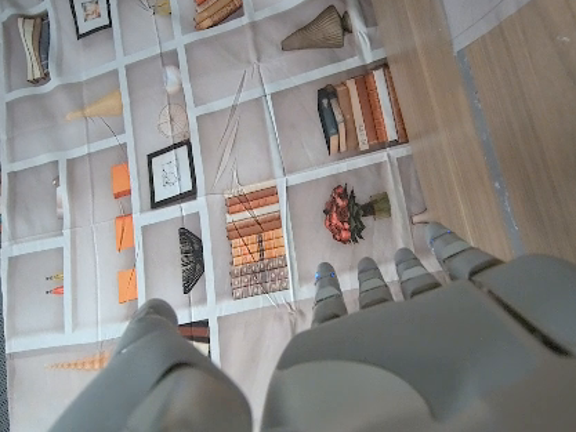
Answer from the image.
closer to camera (the spot at (3,313) vs the spot at (185,334)): the spot at (185,334)
the spot at (460,166) to the spot at (3,313) straight line: 869 millimetres
farther-by the spot at (235,2) vs the spot at (229,369): 118 millimetres
the spot at (228,304) depth (from camera): 554 millimetres
distance camera to the spot at (89,302): 630 millimetres
lens-to-spot at (460,166) distance: 298 millimetres
the spot at (229,369) to the spot at (89,302) dist: 309 millimetres
